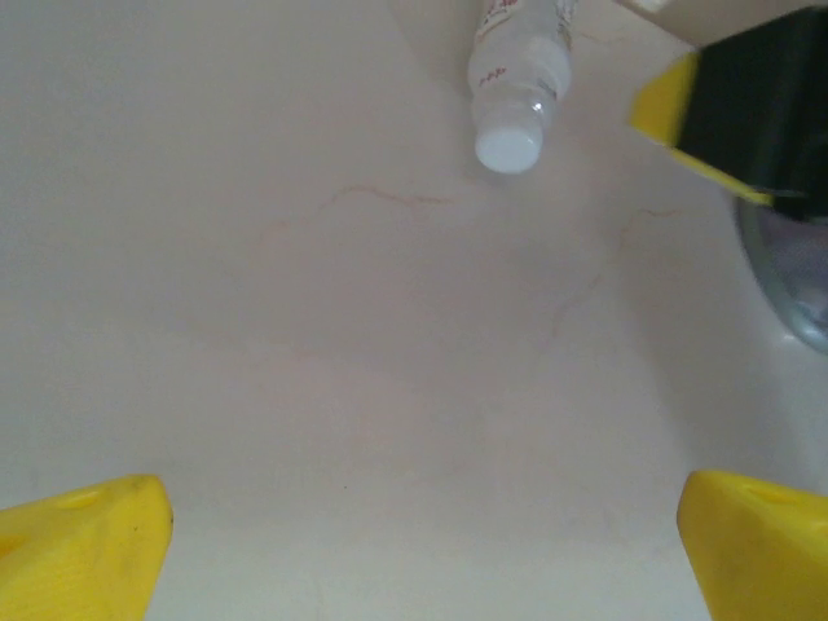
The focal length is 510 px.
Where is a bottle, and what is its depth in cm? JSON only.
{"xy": [519, 65], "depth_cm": 30.8}
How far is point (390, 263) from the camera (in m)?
0.290
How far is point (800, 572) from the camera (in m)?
0.065
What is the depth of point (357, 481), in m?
0.246
